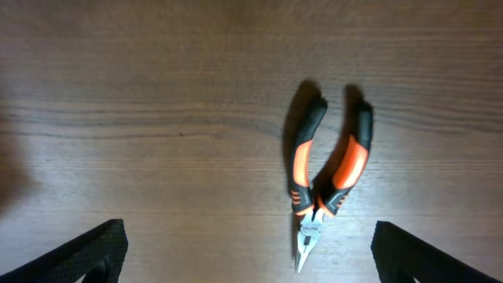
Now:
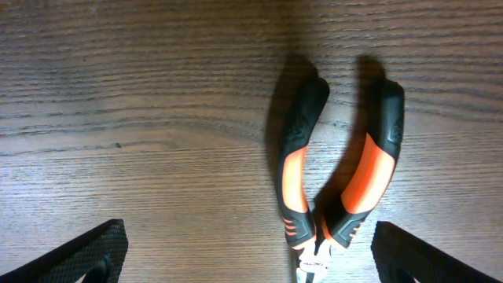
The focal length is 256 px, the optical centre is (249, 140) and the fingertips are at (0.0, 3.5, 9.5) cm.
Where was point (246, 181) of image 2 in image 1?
[266, 165]
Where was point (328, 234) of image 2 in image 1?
[322, 204]
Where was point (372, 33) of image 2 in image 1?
[354, 72]
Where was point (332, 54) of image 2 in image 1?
[330, 83]
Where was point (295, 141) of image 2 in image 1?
[304, 137]
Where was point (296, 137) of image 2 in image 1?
[305, 134]
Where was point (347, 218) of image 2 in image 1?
[335, 192]
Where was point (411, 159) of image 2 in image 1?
[380, 154]
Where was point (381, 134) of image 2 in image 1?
[358, 135]
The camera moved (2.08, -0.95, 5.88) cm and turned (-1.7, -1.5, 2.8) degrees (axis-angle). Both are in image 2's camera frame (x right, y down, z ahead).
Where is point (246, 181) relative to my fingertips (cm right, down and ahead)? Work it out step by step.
In image 1: (266, 165)
Lens distortion: small
Corrected for the turn = (266, 165) rotated by (1.7, 1.5, -2.8) degrees = (274, 156)
Shift in x = 274 - 246 = 28 px
Pixels from centre = 274 - 249 = 25 px
Depth = (focal length * move right - pixels from centre * move ahead) / shift = (256 * 2.08 - 25 * 5.88) / 28 = (532.48 - 147) / 28 = 385.48 / 28 = 13.8 cm
Right of the camera = (x - centre x) * depth / focal length = (246 - 249) * 13.8 / 256 = -0.2 cm
Down from the camera = (y - centre y) * depth / focal length = (181 - 140) * 13.8 / 256 = 2.2 cm
Offset = (right, down, depth) - fingertips = (-0.2, 2.2, 13.8) - (0.0, 3.5, 9.5) = (-0.2, -1.3, 4.3) cm
Between the fingers? no
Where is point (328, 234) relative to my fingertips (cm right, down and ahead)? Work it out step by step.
In image 1: (322, 204)
Lens distortion: small
Corrected for the turn = (322, 204) rotated by (1.7, 1.5, -2.8) degrees = (332, 193)
Shift in y = 193 - 234 = -41 px
Pixels from centre = 193 - 140 = 53 px
Depth = (focal length * move down - pixels from centre * move ahead) / shift = (256 * (-0.95) - 53 * 5.88) / (-41) = (-243.2 - 311.64) / (-41) = -554.84 / (-41) = 13.5 cm
Right of the camera = (x - centre x) * depth / focal length = (328 - 249) * 13.5 / 256 = 4.2 cm
Down from the camera = (y - centre y) * depth / focal length = (234 - 140) * 13.5 / 256 = 5.0 cm
Offset = (right, down, depth) - fingertips = (4.2, 5.0, 13.5) - (0.0, 3.5, 9.5) = (4.2, 1.5, 4.0) cm
Between the fingers? no
